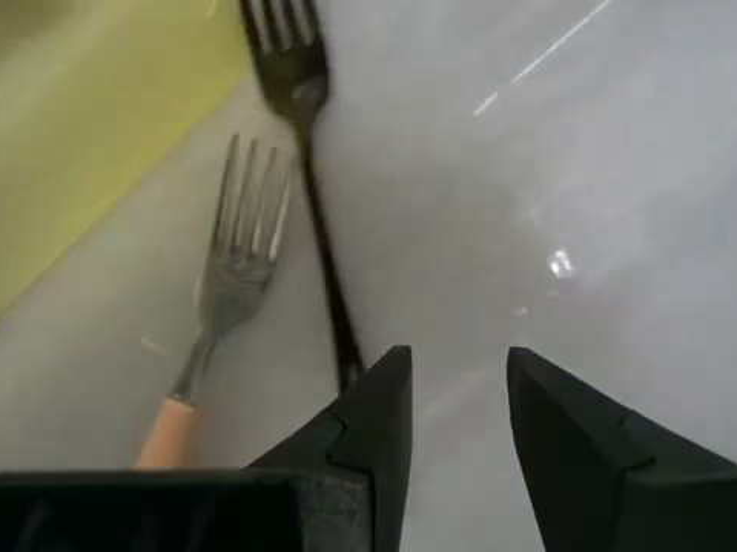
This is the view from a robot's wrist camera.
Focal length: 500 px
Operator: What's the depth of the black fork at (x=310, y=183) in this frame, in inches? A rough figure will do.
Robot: 7 inches
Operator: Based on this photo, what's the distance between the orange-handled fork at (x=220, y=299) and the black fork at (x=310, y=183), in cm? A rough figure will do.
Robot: 5 centimetres
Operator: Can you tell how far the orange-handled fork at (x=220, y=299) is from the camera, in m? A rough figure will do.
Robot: 0.18 metres
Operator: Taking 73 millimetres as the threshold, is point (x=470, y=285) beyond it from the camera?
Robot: yes
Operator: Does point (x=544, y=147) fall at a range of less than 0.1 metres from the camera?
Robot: no
